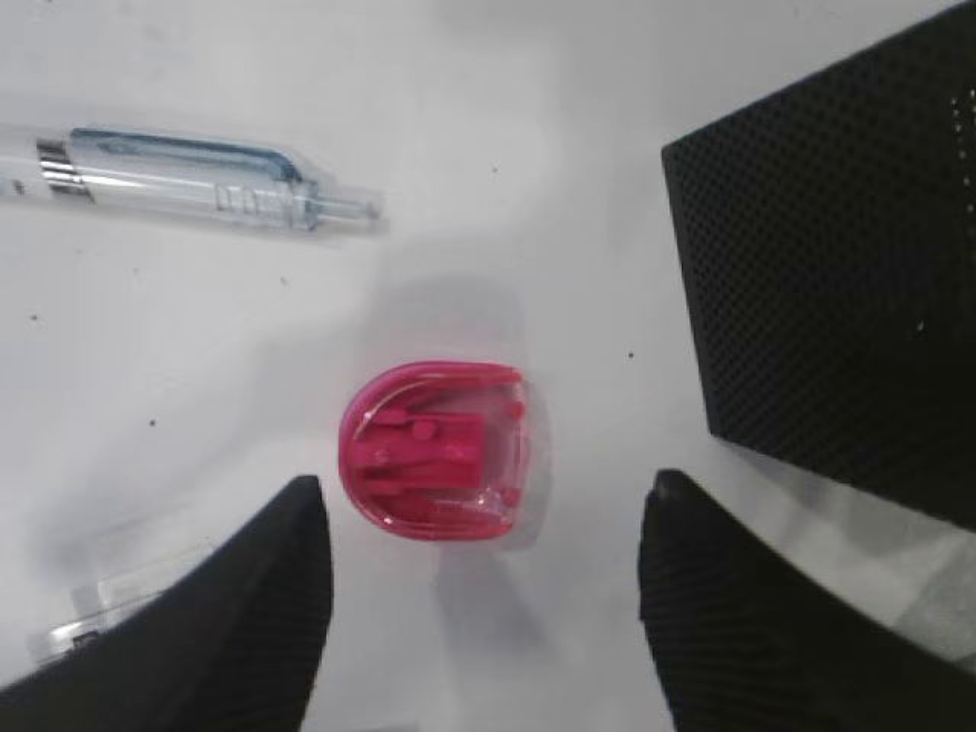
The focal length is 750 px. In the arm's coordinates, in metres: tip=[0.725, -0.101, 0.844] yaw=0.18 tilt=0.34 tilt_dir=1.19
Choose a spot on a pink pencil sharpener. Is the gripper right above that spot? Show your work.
Pink pencil sharpener: at (435, 433)
Spot straight below the gripper: (447, 433)
Gap right in the picture ≈ -0.002 m
Gap up in the picture ≈ -0.001 m
Picture right, in the arm's axes = (cos(yaw), sin(yaw)) = (cos(0.18), sin(0.18)) = (0.984, 0.179)
Picture up, in the arm's axes = (-sin(yaw), cos(yaw)) = (-0.179, 0.984)
Move = gap right × picture right + gap up × picture up = -0.002 × (0.984, 0.179) + (-0.001) × (-0.179, 0.984) = (-0.002, -0.001) m
Goal = tip + move = (0.725, -0.101) + (-0.002, -0.001) = (0.723, -0.102) m
Distance to move = √((-0.002)² + (-0.001)²) = 0.002 m
Lined up (within 0.02 m)? 0.002 < 0.02, so yes
